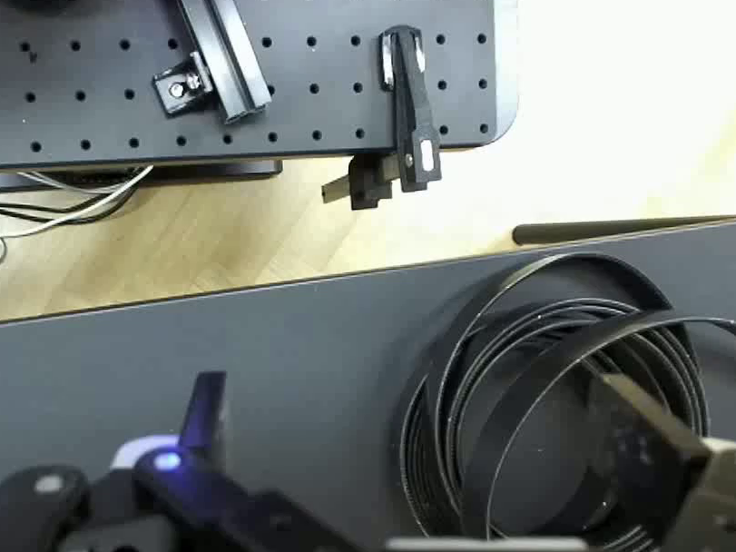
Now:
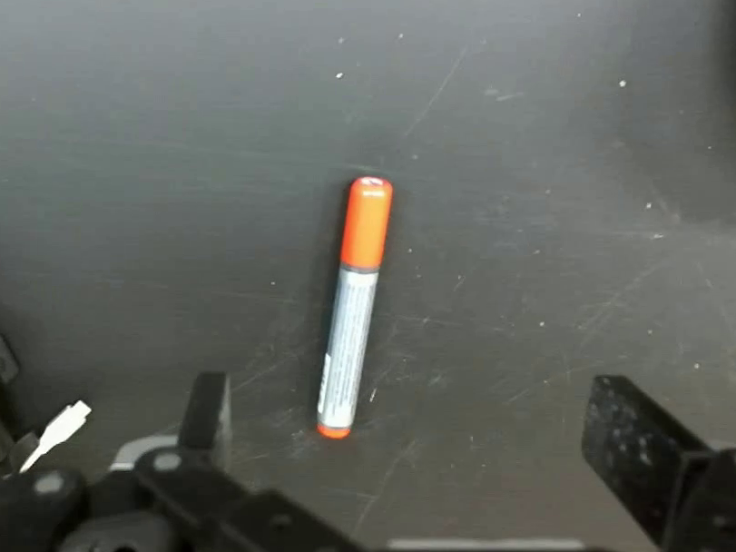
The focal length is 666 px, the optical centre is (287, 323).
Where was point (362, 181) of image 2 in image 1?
out of view
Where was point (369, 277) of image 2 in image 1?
out of view
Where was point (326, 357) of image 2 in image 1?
out of view
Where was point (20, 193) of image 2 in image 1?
out of view
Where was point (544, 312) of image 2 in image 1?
out of view
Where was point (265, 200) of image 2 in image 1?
out of view
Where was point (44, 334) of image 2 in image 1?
out of view
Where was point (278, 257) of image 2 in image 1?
out of view
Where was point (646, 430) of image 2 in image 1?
on the gripper
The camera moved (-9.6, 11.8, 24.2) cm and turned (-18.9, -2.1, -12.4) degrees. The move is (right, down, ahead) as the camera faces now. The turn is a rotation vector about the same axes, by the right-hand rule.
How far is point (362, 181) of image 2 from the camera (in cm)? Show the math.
In image 1: out of view, so can't triangulate
Estimated depth ≈ 28.2 cm
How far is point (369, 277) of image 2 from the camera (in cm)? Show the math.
In image 1: out of view, so can't triangulate
Estimated depth ≈ 29.5 cm
